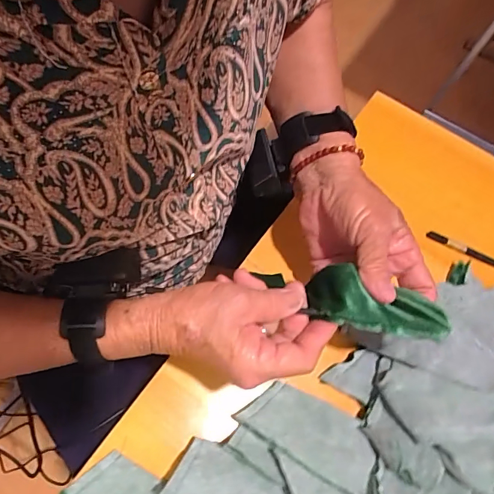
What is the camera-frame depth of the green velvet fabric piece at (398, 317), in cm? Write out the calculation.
Opposite edges: (305, 286), (450, 326)
True size across the line of sight ≈ 11.7 cm
Size in pixels = √((450 - 305)² + (326 - 286)²) = 150 px
Focal length ≈ 400 px
Distance from the camera = focal length × true size / size in pixels = 400 × 11.7 / 150 = 31.2 cm
